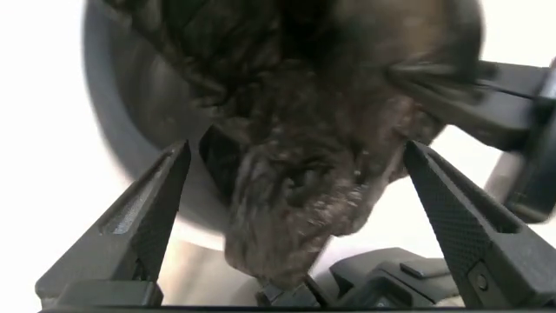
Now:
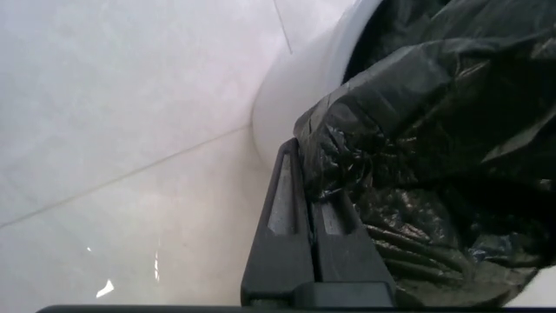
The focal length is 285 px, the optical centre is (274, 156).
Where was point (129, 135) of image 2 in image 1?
out of view
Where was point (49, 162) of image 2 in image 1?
out of view
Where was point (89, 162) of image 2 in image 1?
out of view
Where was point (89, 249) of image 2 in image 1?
out of view
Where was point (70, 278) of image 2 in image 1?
out of view
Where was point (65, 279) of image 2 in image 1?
out of view
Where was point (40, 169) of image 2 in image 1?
out of view
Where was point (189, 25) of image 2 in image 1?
out of view
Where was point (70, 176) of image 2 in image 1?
out of view
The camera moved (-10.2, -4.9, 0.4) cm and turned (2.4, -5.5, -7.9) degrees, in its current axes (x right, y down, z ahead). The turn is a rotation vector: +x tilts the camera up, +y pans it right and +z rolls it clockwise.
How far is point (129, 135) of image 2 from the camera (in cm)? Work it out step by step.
Same point in image 1: out of view, so can't triangulate
Estimated depth ≈ 33.0 cm
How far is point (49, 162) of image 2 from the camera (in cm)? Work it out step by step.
Same point in image 1: out of view, so can't triangulate
Estimated depth ≈ 31.2 cm
